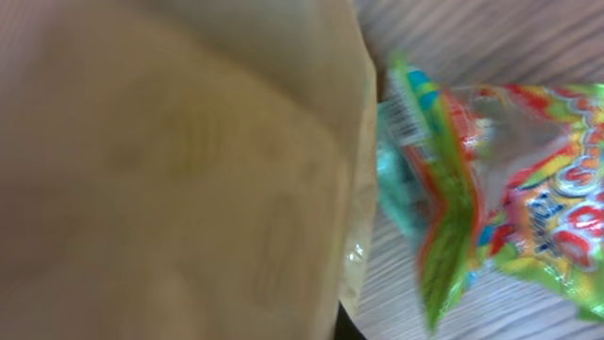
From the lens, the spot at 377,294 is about 25.3 cm away.
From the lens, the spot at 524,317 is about 22.1 cm away.
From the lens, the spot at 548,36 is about 18.7 cm away.
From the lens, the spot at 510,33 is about 19.2 cm away.
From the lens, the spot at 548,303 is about 21.4 cm away.
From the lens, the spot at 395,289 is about 24.6 cm away.
